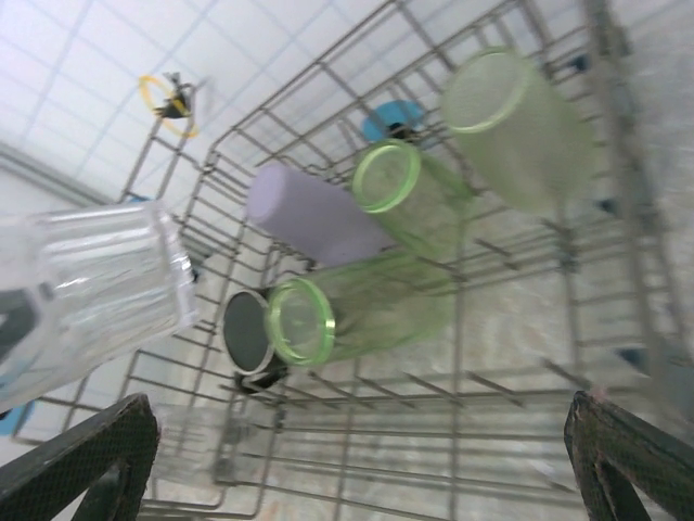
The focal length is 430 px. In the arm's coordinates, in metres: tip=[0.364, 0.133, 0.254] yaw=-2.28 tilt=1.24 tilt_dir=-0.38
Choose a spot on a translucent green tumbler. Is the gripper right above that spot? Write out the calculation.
Translucent green tumbler: pixel (388, 301)
Where the gripper would land: (657, 517)
Gap right in the picture: about -0.103 m
Gap up in the picture: about 0.141 m
Picture right, in the arm's axes = (cos(yaw), sin(yaw)) = (cos(-2.28), sin(-2.28)) = (-0.651, -0.759)
Picture up, in the arm's axes = (-sin(yaw), cos(yaw)) = (0.759, -0.651)
Move = gap right * picture right + gap up * picture up = -0.103 * (-0.651, -0.759) + 0.141 * (0.759, -0.651) = (0.174, -0.014) m
Target = tip + move = (0.364, 0.133) + (0.174, -0.014) = (0.538, 0.119) m
Length of the move = sqrt(0.174^2 + (-0.014)^2) = 0.175 m
Lined up (within 0.02 m)? 0.175 >= 0.02, so no
